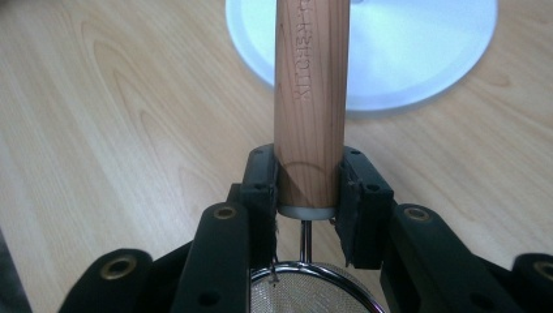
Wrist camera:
From the viewpoint of this photo, pixel (x=418, y=208) is 3 inches away.
From pixel (x=361, y=192) to pixel (x=286, y=184) it is 1 inch.
The camera's distance to pixel (x=286, y=184) is greater than its distance to pixel (x=428, y=227) by 1 inch.
Of pixel (x=240, y=239) and pixel (x=60, y=46), the camera is closer to pixel (x=240, y=239).
From where the picture was taken, pixel (x=118, y=214) is about 8 inches away.
The 3D distance between pixel (x=60, y=46) and pixel (x=240, y=239) comes to 11 inches.
The Euclidean distance from pixel (x=118, y=214) to pixel (x=418, y=208) measures 8 inches.
The distance from the camera to pixel (x=361, y=192) is 3 inches.
